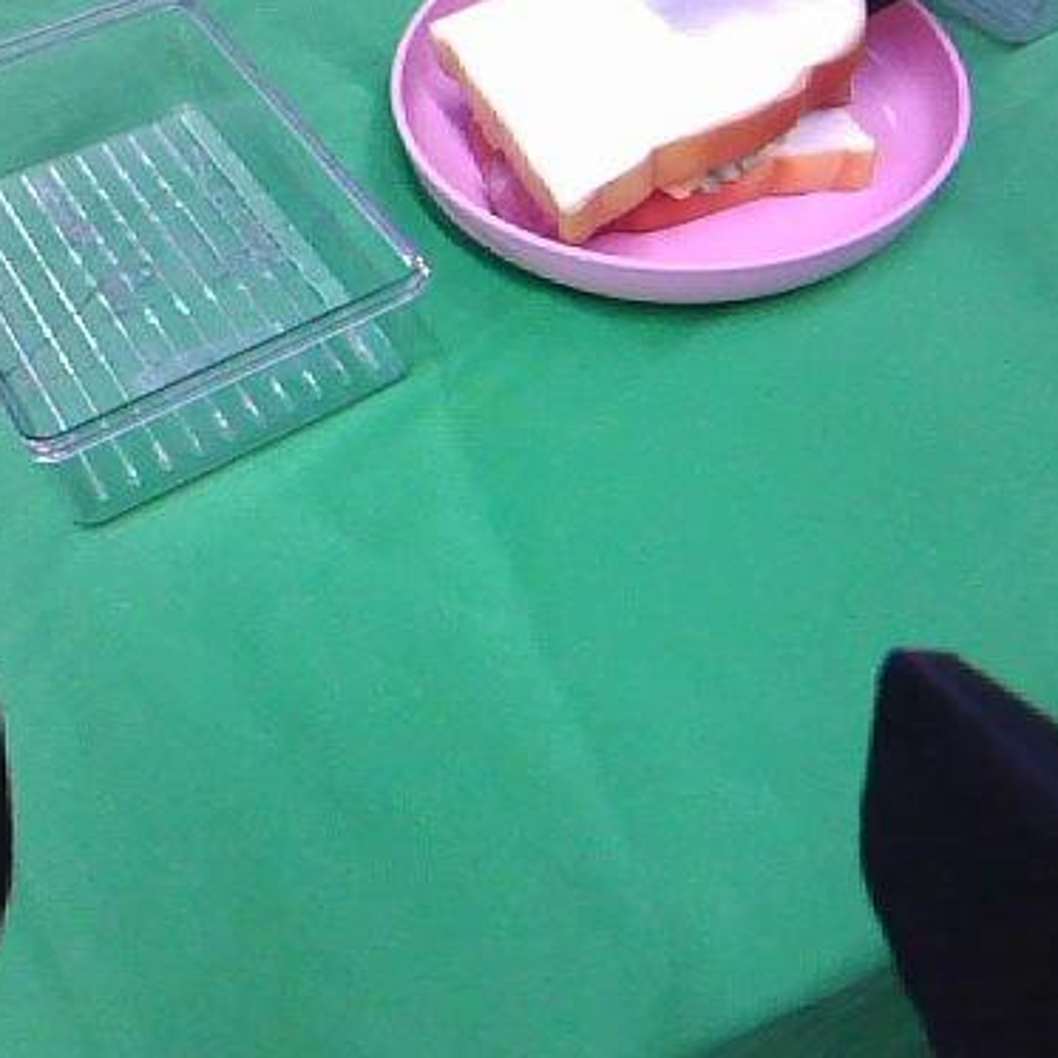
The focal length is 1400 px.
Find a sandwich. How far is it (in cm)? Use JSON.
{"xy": [659, 83], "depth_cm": 49.1}
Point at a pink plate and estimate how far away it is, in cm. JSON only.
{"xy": [792, 239], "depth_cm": 49.9}
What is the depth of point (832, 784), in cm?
37.4
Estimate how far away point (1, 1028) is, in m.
0.341
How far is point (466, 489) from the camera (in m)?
0.439
